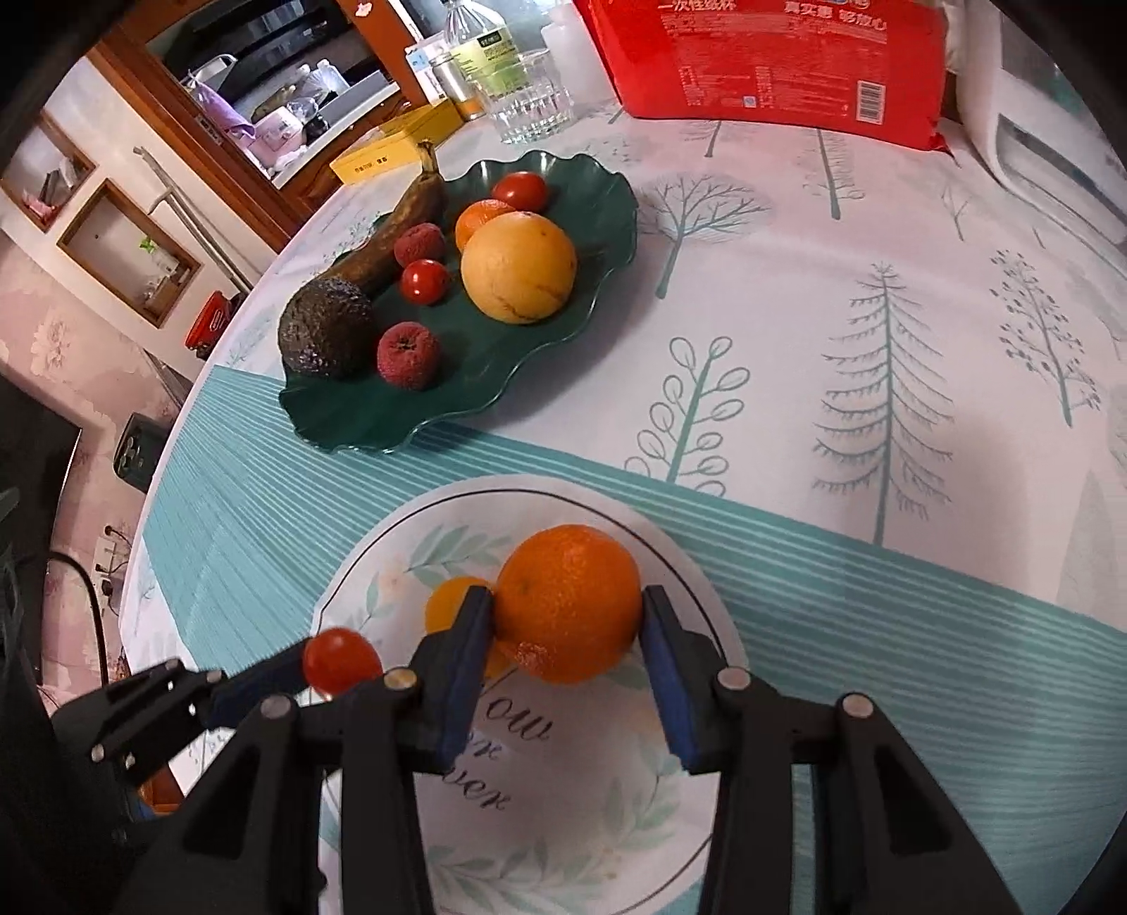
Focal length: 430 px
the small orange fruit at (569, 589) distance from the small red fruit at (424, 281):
0.19 meters
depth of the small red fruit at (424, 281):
0.21 meters
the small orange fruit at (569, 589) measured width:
0.04 meters
